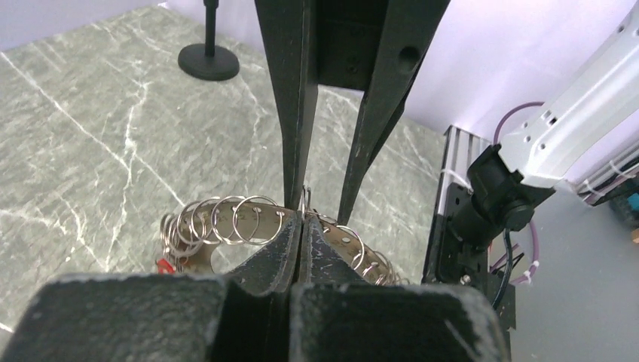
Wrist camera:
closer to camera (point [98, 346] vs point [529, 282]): point [98, 346]
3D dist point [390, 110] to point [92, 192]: 39 centimeters
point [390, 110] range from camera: 13 centimeters
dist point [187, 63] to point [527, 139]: 54 centimeters
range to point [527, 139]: 36 centimeters
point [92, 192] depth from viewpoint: 38 centimeters
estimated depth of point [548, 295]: 45 centimeters
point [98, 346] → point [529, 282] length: 55 centimeters
